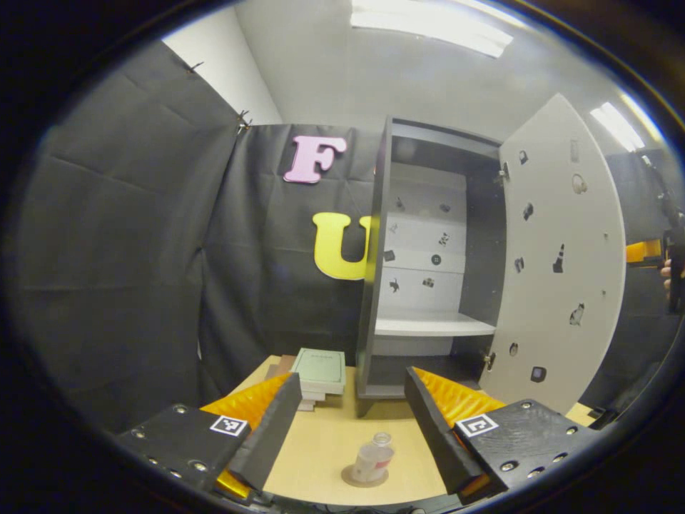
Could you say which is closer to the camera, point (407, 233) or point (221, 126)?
point (407, 233)

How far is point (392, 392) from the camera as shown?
0.52 metres

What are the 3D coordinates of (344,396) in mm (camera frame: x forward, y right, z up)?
(716, 3, -600)

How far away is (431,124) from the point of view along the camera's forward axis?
1.955ft

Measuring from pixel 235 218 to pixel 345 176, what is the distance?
25.43 inches

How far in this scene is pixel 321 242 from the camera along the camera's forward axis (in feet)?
3.54

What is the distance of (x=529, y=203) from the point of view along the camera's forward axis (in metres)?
0.47

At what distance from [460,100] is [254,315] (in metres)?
3.29

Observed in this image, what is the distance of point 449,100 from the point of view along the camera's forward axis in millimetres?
1956

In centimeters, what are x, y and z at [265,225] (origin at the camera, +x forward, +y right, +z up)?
(111.4, -39.8, 18.5)

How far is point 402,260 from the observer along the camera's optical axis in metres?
0.88

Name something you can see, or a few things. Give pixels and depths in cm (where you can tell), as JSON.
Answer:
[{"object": "open grey cabinet", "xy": [429, 256], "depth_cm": 88.2}, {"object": "small clear plastic bottle", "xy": [374, 457]}, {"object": "round tan coaster", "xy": [354, 477]}]

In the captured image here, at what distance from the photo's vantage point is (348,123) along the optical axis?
2.47 meters

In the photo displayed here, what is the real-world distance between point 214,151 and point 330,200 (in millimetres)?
807

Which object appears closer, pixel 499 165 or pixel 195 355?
pixel 499 165

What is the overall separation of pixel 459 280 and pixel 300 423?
2.828 ft

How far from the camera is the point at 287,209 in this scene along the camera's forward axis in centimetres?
113.1

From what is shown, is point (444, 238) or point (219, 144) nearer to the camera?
point (444, 238)
